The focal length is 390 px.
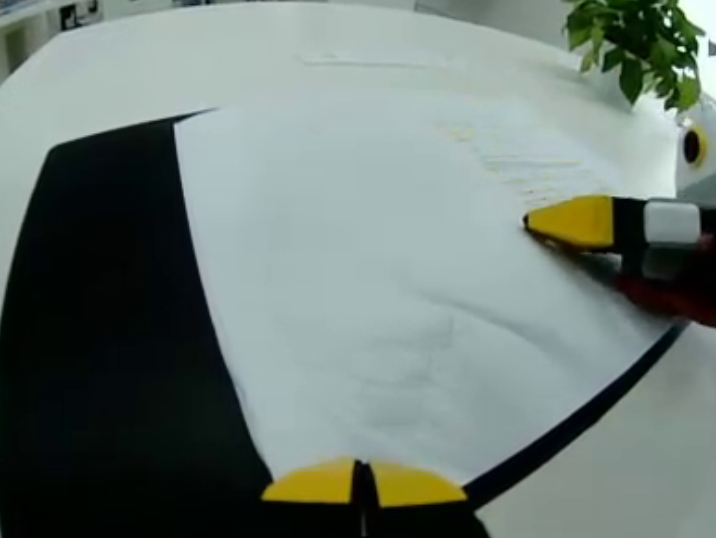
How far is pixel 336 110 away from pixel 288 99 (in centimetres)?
5.1

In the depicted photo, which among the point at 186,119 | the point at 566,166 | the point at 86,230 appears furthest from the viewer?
the point at 566,166

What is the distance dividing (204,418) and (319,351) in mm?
51

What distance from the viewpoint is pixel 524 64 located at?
69.5 cm

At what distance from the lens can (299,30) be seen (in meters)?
0.556

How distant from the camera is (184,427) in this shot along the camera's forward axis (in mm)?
120

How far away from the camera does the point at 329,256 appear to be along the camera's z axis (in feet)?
0.609

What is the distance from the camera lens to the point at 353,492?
9.2 centimetres

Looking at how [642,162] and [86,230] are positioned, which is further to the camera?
[642,162]

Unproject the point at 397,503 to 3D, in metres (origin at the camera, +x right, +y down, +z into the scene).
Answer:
(0.010, 0.058, 0.084)

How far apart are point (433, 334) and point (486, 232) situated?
83mm

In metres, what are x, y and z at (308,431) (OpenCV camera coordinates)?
(-0.017, 0.056, 0.125)

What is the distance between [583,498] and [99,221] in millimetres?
273

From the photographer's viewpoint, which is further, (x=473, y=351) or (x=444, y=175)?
(x=444, y=175)

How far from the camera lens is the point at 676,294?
171mm

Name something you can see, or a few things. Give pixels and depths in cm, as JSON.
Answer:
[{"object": "potted plant", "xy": [633, 23], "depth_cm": 55.4}, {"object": "blank page", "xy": [373, 264], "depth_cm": 18.6}]

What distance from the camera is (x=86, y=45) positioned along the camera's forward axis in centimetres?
48.0

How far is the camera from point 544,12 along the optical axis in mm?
2112
